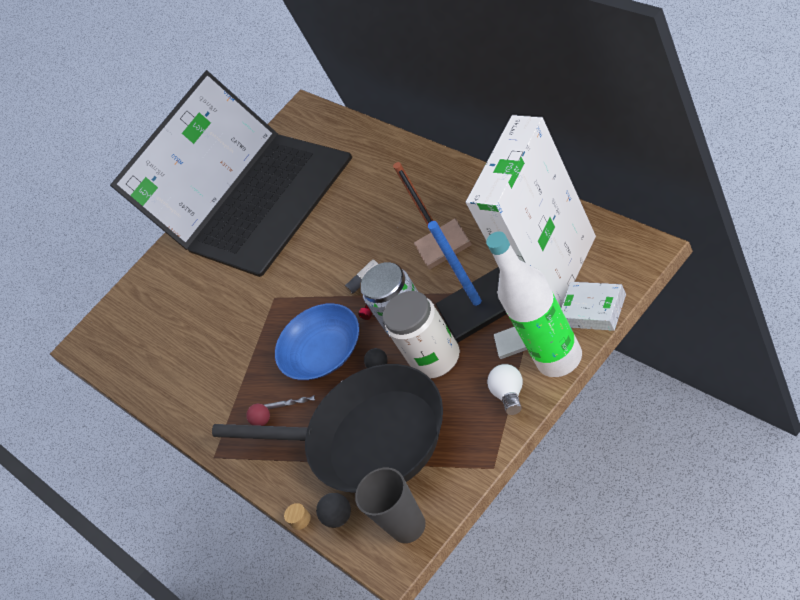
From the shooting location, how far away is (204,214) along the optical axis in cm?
270.7

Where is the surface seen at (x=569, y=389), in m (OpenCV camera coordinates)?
(0.264, 0.140, 2.136)

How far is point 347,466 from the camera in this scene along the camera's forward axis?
7.244 feet

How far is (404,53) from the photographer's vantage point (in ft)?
8.461

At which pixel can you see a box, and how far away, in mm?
(533,203), 2111 mm

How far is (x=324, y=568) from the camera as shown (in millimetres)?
2990

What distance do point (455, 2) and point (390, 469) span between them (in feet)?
2.619

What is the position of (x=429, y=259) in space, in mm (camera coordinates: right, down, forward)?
(52, -71, 2402)

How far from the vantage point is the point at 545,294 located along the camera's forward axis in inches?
80.03

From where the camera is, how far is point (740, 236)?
3095mm

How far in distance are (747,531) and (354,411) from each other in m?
0.881

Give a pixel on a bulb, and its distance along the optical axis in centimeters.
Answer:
(506, 387), 212.7 centimeters

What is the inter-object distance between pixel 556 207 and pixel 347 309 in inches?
16.89

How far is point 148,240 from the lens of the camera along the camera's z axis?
3919 millimetres

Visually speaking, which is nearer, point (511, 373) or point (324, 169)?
point (511, 373)

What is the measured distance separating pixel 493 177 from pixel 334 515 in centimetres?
57.2

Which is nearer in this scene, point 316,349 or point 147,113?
point 316,349

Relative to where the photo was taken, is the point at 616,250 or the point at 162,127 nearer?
the point at 616,250

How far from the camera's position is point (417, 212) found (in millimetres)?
2509
